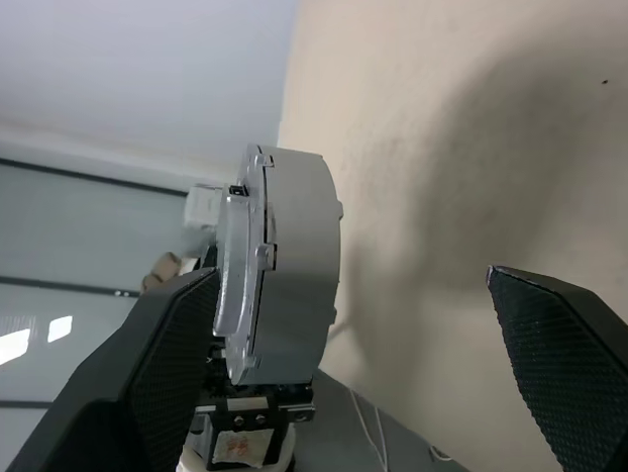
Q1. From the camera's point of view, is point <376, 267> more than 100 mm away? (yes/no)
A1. yes

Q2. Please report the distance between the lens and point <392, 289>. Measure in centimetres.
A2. 23.1 cm

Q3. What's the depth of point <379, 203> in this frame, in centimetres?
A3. 26.4 cm

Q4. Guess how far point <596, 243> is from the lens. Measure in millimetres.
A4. 115 mm

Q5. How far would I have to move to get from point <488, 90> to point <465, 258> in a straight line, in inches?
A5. 2.8 in

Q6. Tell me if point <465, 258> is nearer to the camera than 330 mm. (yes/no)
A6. yes

